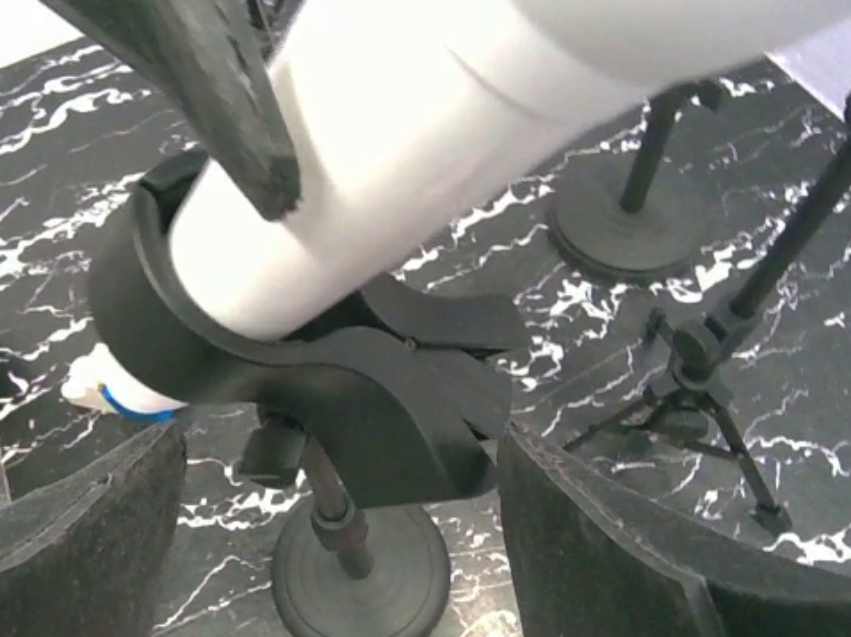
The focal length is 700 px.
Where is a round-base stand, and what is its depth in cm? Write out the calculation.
Location: (365, 623)
Opposite edges: (273, 577), (449, 592)
Size in pixels = sqrt((449 - 273)^2 + (592 - 577)^2) = 177 px
Physical size: about 10.9 cm
Depth = focal length * physical size / size in pixels = 700 * 10.9 / 177 = 43.1 cm
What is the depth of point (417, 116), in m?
0.091
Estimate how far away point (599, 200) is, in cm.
52.6
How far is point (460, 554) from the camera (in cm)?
43.3
